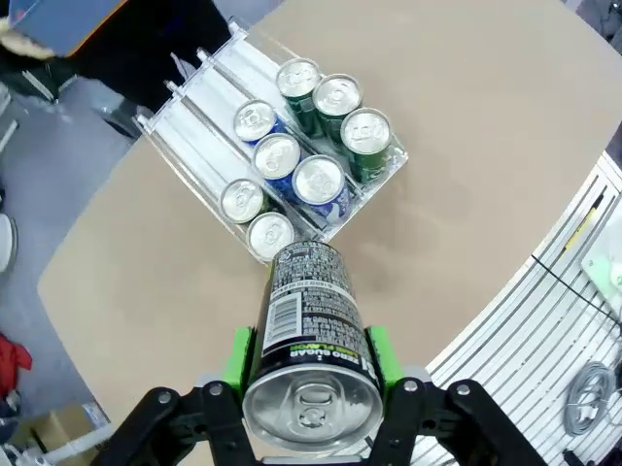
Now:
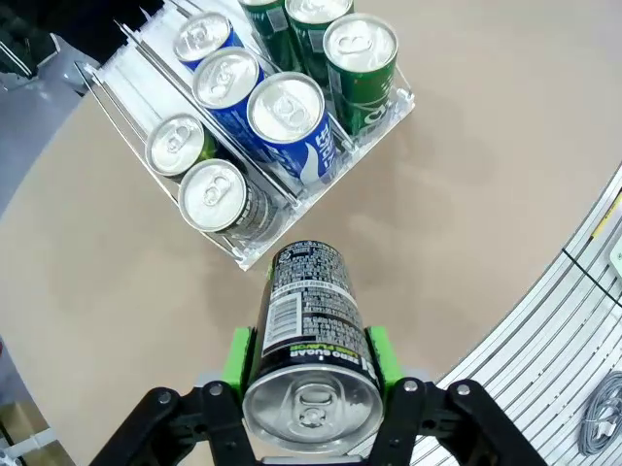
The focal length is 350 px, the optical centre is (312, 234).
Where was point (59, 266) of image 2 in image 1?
[126, 285]
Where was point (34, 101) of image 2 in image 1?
[56, 123]
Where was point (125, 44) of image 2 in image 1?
[171, 98]
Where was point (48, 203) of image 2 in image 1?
[111, 233]
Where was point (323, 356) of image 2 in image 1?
moved
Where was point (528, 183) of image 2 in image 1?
[497, 213]
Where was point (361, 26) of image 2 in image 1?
[366, 118]
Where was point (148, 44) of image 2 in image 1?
[193, 101]
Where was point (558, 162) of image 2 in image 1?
[523, 194]
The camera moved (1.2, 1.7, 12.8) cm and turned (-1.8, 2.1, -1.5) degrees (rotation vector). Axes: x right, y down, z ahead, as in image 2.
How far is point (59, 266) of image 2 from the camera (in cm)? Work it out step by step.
Same point in image 1: (126, 285)
Lens distortion: too large to triangulate
Depth by eye: about 39.7 cm
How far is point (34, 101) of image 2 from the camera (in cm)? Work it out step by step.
Same point in image 1: (56, 123)
Lens distortion: too large to triangulate
Depth by eye: about 156.3 cm
